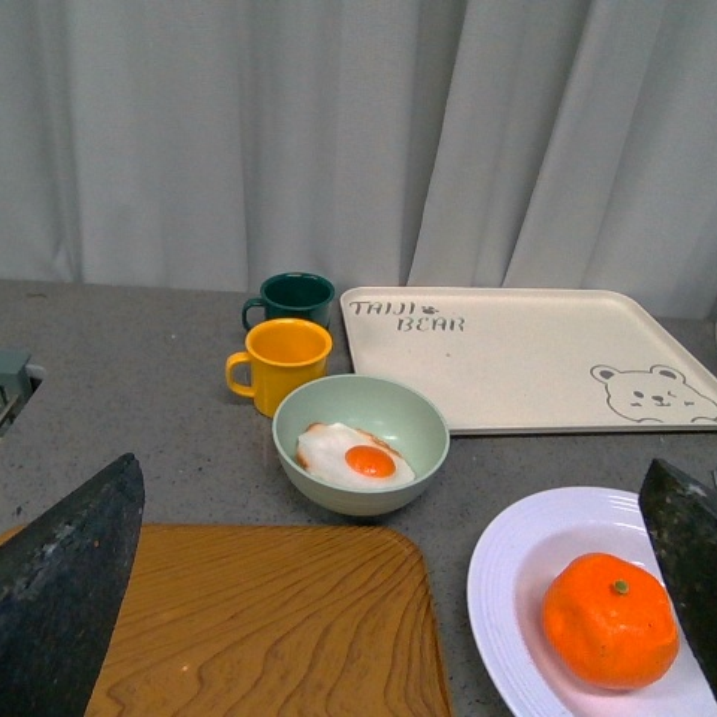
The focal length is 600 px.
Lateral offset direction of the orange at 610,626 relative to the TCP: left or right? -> Right.
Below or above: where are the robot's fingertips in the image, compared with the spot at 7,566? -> Above.
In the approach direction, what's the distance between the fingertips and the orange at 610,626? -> Approximately 13.4 centimetres.
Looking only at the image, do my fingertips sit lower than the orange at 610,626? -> No.
